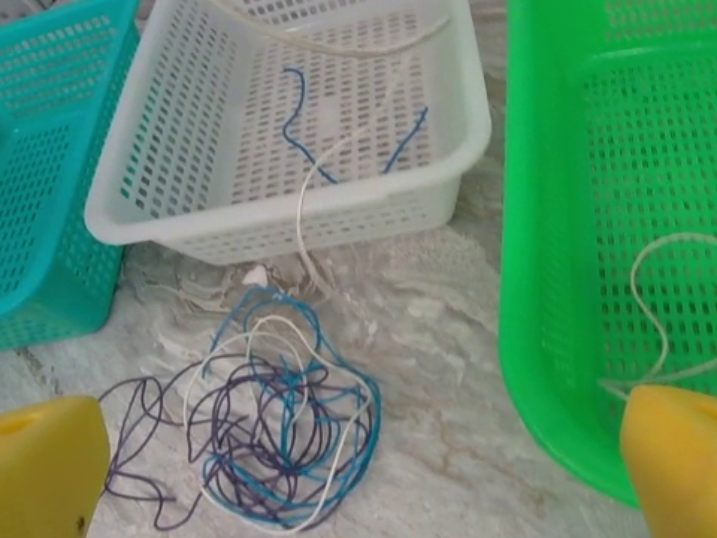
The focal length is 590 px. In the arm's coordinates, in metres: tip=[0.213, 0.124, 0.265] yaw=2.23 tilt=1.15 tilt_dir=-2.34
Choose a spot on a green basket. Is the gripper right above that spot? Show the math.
Green basket: at (550, 212)
Where the gripper would land: below the picture
Error right in the picture ≈ 0.053 m
Error up in the picture ≈ 0.165 m
Picture right, in the arm's axes = (cos(yaw), sin(yaw)) = (cos(2.23), sin(2.23)) = (-0.612, 0.790)
Picture up, in the arm's axes = (-sin(yaw), cos(yaw)) = (-0.790, -0.612)
Move = error right × picture right + error up × picture up = 0.053 × (-0.612, 0.790) + 0.165 × (-0.790, -0.612) = (-0.163, -0.059) m
Target = tip + move = (0.213, 0.124) + (-0.163, -0.059) = (0.050, 0.065) m
Length of the move = √((-0.163)² + (-0.059)²) = 0.173 m
Lined up (within 0.02 m)? 0.173 ≥ 0.02, so no
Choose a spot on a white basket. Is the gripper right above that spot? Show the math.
White basket: at (162, 138)
Where the gripper would land: below the picture
Error right in the picture ≈ -0.213 m
Error up in the picture ≈ 0.293 m
Picture right, in the arm's axes = (cos(yaw), sin(yaw)) = (cos(2.23), sin(2.23)) = (-0.612, 0.790)
Picture up, in the arm's axes = (-sin(yaw), cos(yaw)) = (-0.790, -0.612)
Move = error right × picture right + error up × picture up = -0.213 × (-0.612, 0.790) + 0.293 × (-0.790, -0.612) = (-0.101, -0.348) m
Target = tip + move = (0.213, 0.124) + (-0.101, -0.348) = (0.112, -0.224) m
Length of the move = √((-0.101)² + (-0.348)²) = 0.362 m
Lined up (within 0.02 m)? 0.362 ≥ 0.02, so no
